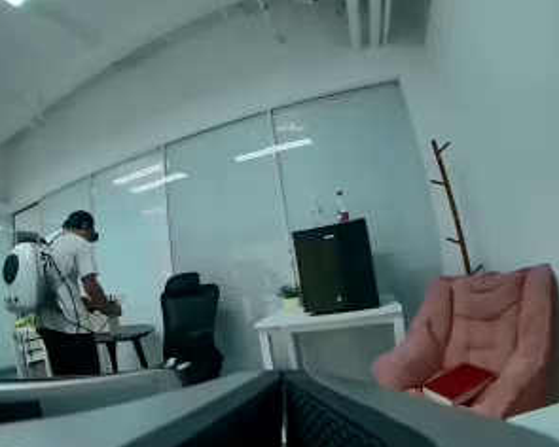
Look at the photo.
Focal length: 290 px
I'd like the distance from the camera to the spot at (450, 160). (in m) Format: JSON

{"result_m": 1.85}

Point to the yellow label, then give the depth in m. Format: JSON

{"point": null, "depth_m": null}

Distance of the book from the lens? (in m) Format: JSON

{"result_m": 0.92}

